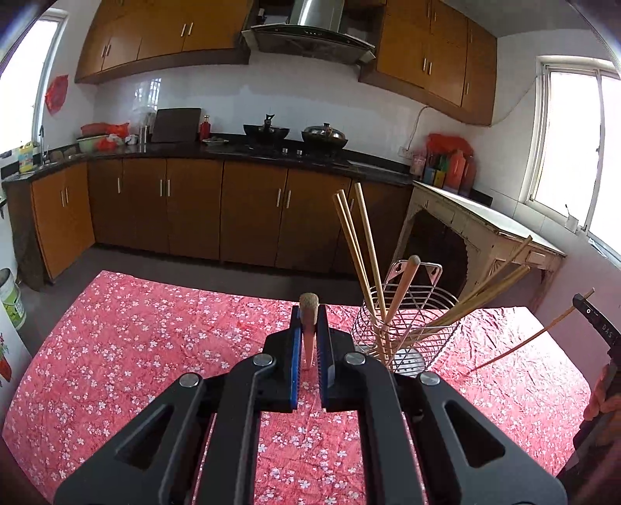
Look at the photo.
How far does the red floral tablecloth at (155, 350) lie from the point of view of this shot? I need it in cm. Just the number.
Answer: 26.3
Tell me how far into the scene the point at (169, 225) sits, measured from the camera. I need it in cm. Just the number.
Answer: 134.2
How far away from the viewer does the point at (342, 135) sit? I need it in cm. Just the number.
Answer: 141.6
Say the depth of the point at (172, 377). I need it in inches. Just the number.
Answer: 9.3
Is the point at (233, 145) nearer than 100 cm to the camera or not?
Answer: no
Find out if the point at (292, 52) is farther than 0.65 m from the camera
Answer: yes
